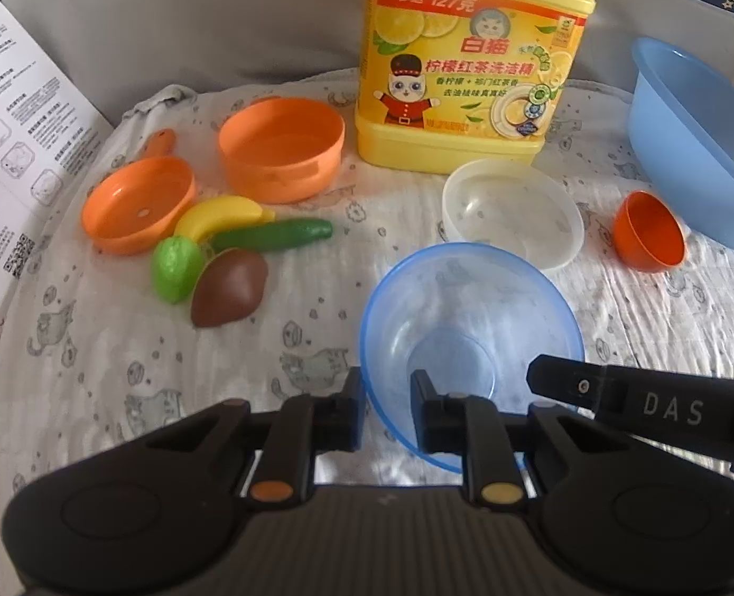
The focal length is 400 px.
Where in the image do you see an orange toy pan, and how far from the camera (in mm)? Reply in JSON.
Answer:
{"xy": [136, 207], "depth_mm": 253}

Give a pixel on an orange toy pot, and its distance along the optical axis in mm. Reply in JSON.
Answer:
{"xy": [282, 147], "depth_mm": 280}

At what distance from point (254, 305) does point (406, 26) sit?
7.40 inches

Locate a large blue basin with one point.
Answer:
(709, 139)

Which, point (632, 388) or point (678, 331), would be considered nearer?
point (632, 388)

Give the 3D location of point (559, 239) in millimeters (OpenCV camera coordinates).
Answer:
(126, -38, 233)

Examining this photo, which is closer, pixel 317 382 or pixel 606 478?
pixel 606 478

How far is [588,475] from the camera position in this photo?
0.193 feet

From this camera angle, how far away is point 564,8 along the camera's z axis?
0.167m

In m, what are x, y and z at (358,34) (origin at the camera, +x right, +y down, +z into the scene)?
(-0.012, -0.258, 0.322)

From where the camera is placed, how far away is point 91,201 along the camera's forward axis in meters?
0.236

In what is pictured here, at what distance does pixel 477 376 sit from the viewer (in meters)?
0.191

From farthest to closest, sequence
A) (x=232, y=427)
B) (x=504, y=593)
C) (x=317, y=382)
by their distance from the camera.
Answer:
1. (x=317, y=382)
2. (x=232, y=427)
3. (x=504, y=593)

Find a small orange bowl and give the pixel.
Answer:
[647,234]

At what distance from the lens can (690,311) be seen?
23.0 cm

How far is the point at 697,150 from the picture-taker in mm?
215

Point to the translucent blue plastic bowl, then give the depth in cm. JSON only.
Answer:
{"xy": [468, 345], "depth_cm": 19.6}

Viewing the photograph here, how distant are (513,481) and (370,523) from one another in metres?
0.028

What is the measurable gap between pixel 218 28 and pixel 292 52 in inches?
3.38

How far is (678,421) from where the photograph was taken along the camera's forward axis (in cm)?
6.9

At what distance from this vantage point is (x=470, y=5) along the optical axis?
17.5 centimetres

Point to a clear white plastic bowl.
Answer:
[512, 213]

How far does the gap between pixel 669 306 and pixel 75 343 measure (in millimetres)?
416
